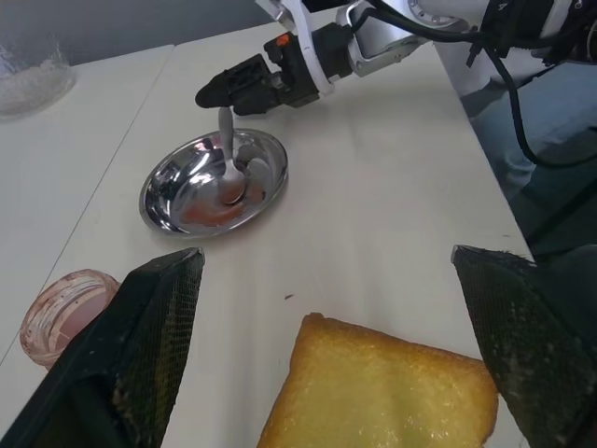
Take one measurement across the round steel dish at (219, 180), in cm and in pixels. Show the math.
Physical size ≈ 13.6 cm
Edge pixels: (144, 219), (284, 148)
Size in the image = √((284 − 144)² + (219 − 148)²) = 157 px
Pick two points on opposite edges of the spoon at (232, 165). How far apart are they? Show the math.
Physical size ≈ 8.8 cm
Edge pixels: (232, 112), (232, 203)
Size in the image = 203 − 112 = 91 px
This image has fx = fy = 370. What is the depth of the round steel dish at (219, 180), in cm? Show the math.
Depth = focal length × physical size / size in the image = 370 × 13.6 / 157 = 32.1 cm
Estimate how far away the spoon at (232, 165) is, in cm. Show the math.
Depth = focal length × physical size / size in the image = 370 × 8.8 / 91 = 35.8 cm
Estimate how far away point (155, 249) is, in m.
0.323
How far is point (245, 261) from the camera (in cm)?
29.1
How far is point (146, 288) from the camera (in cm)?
6.9
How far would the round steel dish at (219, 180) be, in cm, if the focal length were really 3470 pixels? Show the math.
Depth = focal length × physical size / size in the image = 3470 × 13.6 / 157 = 300.6 cm
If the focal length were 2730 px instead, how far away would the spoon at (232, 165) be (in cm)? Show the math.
Depth = focal length × physical size / size in the image = 2730 × 8.8 / 91 = 264.0 cm
